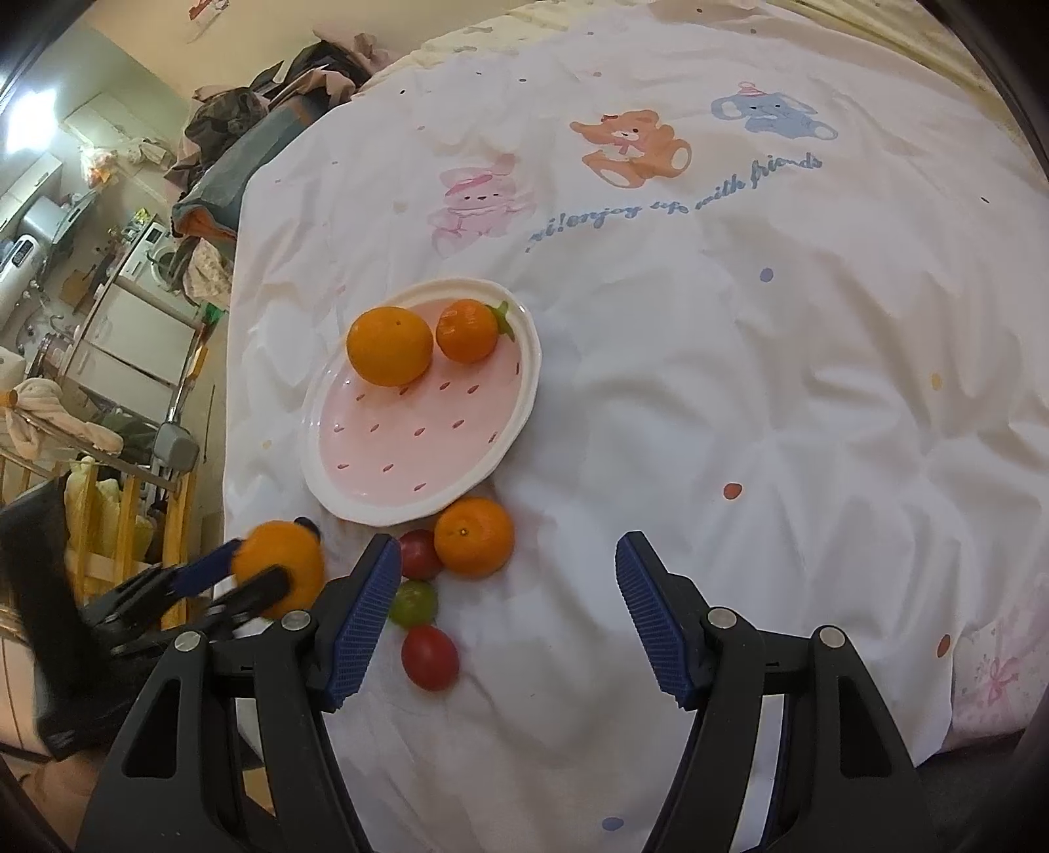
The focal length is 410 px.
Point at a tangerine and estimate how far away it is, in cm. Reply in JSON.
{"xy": [387, 342], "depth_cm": 26.8}
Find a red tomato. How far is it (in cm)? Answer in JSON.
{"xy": [427, 653], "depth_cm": 19.3}
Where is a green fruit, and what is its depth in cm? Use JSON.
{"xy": [413, 605], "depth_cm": 21.5}
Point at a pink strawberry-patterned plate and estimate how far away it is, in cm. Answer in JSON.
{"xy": [387, 457], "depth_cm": 28.5}
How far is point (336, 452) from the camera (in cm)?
29.4
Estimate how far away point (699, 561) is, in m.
0.168
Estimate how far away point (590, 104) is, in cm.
33.5
